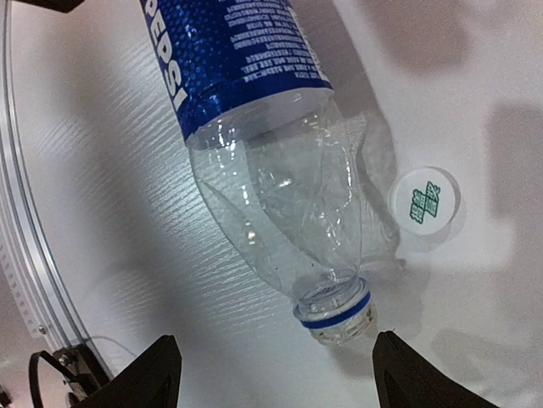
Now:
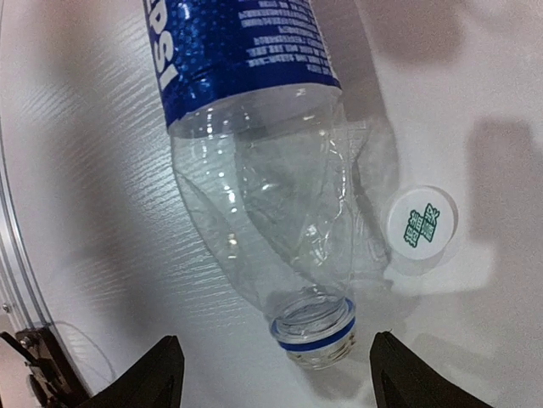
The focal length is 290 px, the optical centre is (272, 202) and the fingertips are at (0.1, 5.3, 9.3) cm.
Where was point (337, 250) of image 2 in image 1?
[348, 236]
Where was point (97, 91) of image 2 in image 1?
[116, 116]
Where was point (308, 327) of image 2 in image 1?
[327, 304]
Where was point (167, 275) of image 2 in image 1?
[198, 278]
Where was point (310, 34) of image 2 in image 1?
[296, 45]
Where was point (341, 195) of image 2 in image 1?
[348, 184]
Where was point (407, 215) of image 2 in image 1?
[410, 194]
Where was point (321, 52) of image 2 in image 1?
[308, 59]
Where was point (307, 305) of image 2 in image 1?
[326, 288]
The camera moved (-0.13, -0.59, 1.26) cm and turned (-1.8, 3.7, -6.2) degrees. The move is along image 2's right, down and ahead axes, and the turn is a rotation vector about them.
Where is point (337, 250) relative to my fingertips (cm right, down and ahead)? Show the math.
In image 1: (348, 236)
Lens distortion: small
Corrected for the turn = (348, 236) rotated by (1.8, -3.7, 6.2) degrees = (325, 233)
Parallax in y = 233 − 250 = -17 px
Pixels from centre = 233 − 202 = 31 px
Depth = (focal length × move down − pixels from centre × move ahead) ÷ parallax = (290 × (-0.59) − 31 × 1.26) ÷ (-17) = (-171.1 − 39.06) ÷ (-17) = -210.16 ÷ (-17) = 12.4 cm
Right of the camera = (x − centre x) × depth ÷ focal length = (337 − 272) × 12.4 ÷ 290 = 2.8 cm
Down from the camera = (y − centre y) × depth ÷ focal length = (250 − 202) × 12.4 ÷ 290 = 2.1 cm
Offset = (right, down, depth) − fingertips = (2.8, 2.1, 12.4) − (0.1, 5.3, 9.3) = (2.7, -3.2, 3.1) cm
Is that point where the fingertips would close? no
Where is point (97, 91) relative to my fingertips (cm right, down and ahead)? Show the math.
In image 1: (116, 116)
Lens distortion: too large to triangulate
Depth ≈ 13.6 cm
Right of the camera ≈ -10.0 cm
Down from the camera ≈ -6.3 cm
Offset = (right, down, depth) − fingertips = (-10.0, -6.3, 13.6) − (0.1, 5.3, 9.3) = (-10.1, -11.6, 4.3) cm
Is that point where the fingertips would close? no
